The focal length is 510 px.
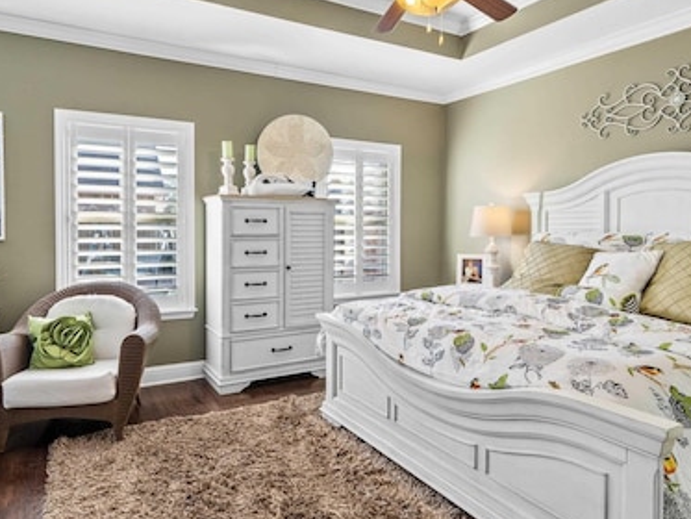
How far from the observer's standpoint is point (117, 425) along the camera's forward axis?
297cm

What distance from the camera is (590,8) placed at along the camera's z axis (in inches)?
130

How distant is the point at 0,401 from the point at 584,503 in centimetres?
289

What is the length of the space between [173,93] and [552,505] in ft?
12.1

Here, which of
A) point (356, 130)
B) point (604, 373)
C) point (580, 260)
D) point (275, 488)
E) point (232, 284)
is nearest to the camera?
point (604, 373)

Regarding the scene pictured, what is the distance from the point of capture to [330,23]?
364 cm

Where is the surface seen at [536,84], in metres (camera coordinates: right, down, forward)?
(1.65, -1.52, 4.40)

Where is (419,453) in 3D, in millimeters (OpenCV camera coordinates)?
(351, 917, 2540)

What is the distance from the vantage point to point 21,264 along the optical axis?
11.7 ft

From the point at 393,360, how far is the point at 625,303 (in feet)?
4.15

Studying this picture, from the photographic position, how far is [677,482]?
1.59 meters

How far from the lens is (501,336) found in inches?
89.1

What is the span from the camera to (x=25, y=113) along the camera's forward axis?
349 cm

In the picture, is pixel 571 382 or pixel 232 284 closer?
pixel 571 382

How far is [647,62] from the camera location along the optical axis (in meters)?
3.59

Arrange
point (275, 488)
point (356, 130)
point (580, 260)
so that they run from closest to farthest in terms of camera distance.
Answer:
point (275, 488), point (580, 260), point (356, 130)

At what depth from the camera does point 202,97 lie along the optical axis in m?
4.12

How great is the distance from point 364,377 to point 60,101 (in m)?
2.89

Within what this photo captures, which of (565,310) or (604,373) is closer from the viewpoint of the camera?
(604,373)

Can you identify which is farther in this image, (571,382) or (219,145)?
(219,145)

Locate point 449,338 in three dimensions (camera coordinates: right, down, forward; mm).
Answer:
(472, 352, 2394)

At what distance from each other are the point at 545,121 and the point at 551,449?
320 centimetres

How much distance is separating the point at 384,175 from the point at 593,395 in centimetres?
366
